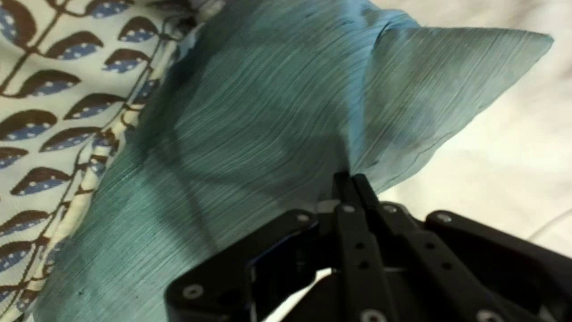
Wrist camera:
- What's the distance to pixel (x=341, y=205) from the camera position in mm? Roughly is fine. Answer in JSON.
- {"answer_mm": 129}
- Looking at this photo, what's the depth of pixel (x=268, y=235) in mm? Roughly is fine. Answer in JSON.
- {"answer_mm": 109}
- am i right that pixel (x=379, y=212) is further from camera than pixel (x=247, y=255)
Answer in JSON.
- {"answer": true}
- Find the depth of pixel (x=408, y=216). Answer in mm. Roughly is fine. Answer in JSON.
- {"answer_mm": 125}
